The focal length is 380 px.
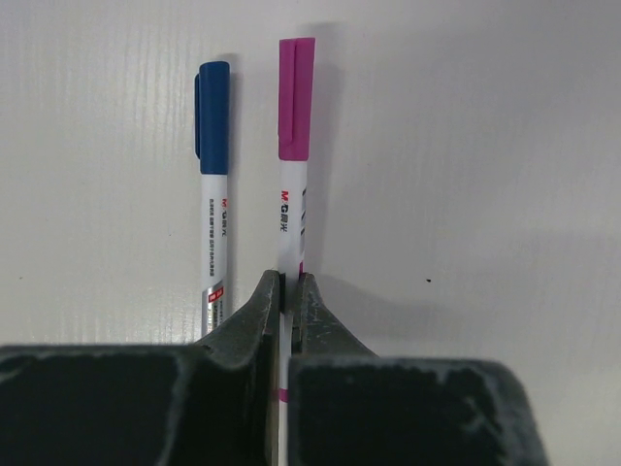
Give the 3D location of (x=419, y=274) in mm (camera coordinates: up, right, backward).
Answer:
(-16, 46, -159)

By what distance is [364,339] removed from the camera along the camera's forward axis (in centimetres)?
16.4

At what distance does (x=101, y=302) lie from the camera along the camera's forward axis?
0.17 meters

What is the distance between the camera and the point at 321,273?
6.35 inches

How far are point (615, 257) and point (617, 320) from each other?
0.03m

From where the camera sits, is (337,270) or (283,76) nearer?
(283,76)

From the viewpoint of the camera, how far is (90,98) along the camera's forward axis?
0.520ft

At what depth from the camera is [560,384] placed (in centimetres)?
16.1

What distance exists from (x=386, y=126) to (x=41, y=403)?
5.70 inches

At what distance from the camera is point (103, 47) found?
0.16 m

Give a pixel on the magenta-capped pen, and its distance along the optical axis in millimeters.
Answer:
(294, 184), 139 millimeters

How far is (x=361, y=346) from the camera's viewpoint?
0.09 m

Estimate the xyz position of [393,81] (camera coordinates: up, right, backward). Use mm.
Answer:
(61, 33, -150)

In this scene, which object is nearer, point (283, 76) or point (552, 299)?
point (283, 76)

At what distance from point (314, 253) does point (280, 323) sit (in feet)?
0.11

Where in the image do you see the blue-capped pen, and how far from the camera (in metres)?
(213,194), 0.154 metres

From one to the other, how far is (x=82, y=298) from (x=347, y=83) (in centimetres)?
14.8

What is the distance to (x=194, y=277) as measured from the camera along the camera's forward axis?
0.542ft
